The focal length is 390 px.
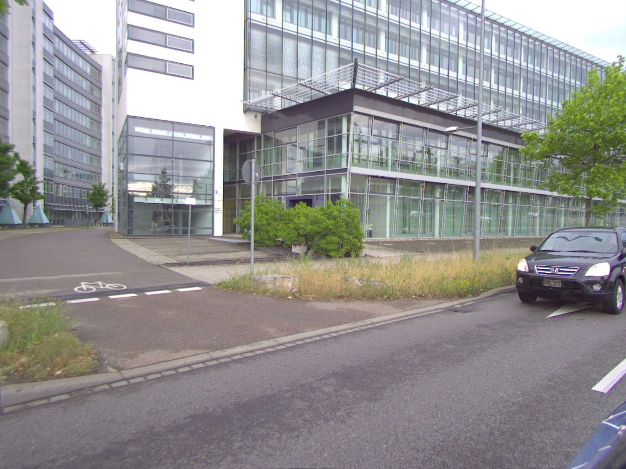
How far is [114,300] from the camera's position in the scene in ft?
23.4

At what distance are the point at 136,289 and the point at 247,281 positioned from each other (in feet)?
7.69

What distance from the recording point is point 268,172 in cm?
3315

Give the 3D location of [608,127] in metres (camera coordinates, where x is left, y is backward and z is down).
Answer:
(-13.35, -17.85, -4.66)

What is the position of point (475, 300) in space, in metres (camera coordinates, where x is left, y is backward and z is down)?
(-3.60, -8.76, 1.42)

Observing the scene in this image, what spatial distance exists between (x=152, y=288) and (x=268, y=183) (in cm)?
2391

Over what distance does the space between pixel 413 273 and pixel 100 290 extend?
7.04 m

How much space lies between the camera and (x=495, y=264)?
45.6ft

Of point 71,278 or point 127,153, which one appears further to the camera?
point 127,153

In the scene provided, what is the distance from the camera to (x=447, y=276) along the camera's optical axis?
31.9 ft

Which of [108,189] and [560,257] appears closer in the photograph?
[560,257]

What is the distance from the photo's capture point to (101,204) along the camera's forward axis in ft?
232

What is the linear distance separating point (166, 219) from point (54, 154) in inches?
1978

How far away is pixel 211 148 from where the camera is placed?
28303 mm

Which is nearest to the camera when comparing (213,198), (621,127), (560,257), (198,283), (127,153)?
(560,257)

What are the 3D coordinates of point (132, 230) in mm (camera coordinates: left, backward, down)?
(11782, -24990, -278)

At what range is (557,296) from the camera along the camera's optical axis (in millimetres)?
7849

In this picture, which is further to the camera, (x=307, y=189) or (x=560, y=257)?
(x=307, y=189)

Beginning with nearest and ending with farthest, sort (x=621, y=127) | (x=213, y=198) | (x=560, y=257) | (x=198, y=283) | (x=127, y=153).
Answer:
(x=560, y=257) → (x=198, y=283) → (x=621, y=127) → (x=127, y=153) → (x=213, y=198)

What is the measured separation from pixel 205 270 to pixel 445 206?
72.9 feet

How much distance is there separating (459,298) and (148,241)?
58.7 ft

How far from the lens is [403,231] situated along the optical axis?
32776 mm

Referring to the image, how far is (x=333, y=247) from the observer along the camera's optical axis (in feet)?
53.0
